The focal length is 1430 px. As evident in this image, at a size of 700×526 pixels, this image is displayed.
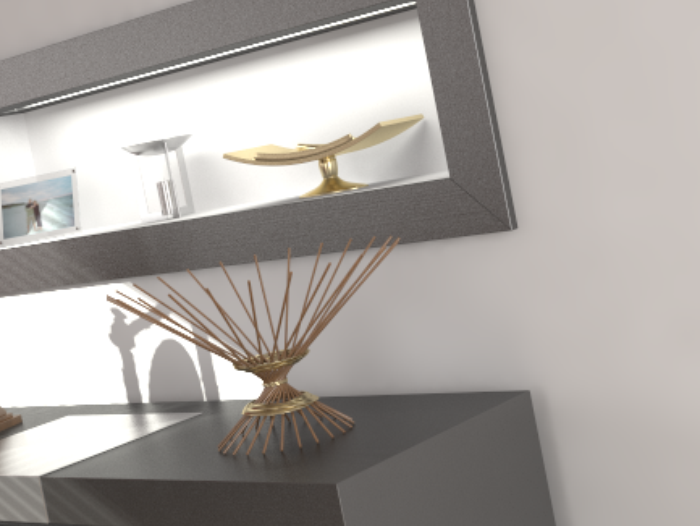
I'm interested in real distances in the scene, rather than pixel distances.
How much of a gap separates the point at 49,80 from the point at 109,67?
192mm

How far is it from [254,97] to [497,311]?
841 millimetres

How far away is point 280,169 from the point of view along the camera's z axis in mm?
2994

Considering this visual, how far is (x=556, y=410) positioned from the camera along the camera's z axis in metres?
2.39

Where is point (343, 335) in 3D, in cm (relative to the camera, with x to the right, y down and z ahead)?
(-1, 13, 264)

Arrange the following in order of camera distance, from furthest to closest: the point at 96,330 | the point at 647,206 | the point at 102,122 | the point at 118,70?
the point at 102,122 → the point at 96,330 → the point at 118,70 → the point at 647,206

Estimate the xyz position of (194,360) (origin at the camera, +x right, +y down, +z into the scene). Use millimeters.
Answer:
(-315, 197, 2902)

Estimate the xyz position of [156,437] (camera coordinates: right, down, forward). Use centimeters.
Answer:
(-34, 31, 253)

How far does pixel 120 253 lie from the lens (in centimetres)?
295

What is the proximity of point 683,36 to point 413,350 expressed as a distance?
2.44ft

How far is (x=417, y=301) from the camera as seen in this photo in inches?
99.4

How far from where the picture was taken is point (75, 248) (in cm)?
304

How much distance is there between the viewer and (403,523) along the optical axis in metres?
2.06

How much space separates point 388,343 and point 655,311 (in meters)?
0.52

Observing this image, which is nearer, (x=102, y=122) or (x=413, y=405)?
(x=413, y=405)

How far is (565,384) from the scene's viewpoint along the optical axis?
238 centimetres

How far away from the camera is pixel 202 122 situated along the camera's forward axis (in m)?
3.11

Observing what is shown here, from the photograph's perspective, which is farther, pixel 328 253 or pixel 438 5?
pixel 328 253

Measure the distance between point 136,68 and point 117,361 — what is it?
65cm

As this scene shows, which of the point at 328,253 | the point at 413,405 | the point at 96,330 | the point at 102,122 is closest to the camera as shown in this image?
the point at 413,405

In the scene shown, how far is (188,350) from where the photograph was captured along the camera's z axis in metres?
2.91

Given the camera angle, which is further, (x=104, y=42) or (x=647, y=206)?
(x=104, y=42)

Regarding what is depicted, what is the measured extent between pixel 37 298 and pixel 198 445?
93 cm
